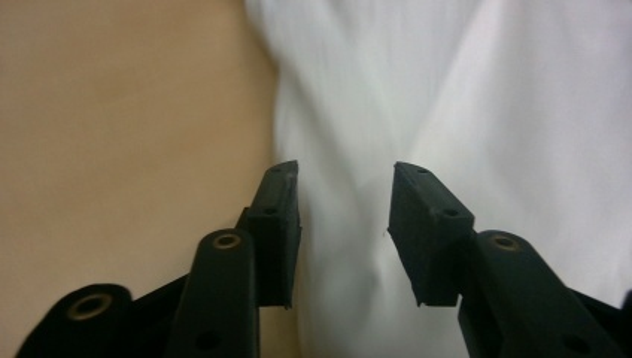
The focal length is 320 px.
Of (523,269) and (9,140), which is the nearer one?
(523,269)

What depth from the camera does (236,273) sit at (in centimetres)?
6.1

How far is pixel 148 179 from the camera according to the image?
0.148 metres

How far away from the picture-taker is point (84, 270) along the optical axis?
0.125m

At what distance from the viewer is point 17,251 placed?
12.8cm

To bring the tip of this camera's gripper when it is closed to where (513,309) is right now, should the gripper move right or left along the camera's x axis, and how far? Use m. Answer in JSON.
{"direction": "right", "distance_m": 0.023}

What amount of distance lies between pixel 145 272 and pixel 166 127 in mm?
75

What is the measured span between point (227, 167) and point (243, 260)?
0.096 m

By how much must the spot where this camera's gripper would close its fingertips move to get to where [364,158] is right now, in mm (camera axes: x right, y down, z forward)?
(15, -18, 49)

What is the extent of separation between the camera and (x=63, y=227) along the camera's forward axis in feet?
0.440

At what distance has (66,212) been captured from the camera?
0.137 metres

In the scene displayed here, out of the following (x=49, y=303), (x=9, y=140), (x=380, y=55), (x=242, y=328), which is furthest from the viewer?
(x=380, y=55)

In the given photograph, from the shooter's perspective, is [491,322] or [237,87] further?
[237,87]

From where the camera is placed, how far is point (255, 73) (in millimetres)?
189

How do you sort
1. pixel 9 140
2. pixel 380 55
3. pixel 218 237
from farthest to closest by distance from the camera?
pixel 380 55, pixel 9 140, pixel 218 237

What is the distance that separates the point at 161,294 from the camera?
0.214 ft

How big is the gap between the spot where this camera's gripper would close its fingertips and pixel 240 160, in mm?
65

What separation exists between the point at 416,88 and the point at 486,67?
0.056 m

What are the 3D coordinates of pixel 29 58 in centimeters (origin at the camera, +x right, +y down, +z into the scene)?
(-16.6, -6.9, 18.5)

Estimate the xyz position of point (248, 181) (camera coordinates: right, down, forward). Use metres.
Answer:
(-0.032, 0.001, 0.150)

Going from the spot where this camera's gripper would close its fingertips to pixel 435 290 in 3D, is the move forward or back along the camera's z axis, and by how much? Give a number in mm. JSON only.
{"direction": "back", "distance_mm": 37}

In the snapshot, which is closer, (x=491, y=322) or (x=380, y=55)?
(x=491, y=322)

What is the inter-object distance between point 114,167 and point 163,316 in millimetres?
112

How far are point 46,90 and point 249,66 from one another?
0.109 metres

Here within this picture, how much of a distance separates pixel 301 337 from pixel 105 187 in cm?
10.9

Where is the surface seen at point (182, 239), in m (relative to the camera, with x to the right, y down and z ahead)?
(-0.055, 0.025, 0.134)

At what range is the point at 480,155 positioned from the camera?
178mm
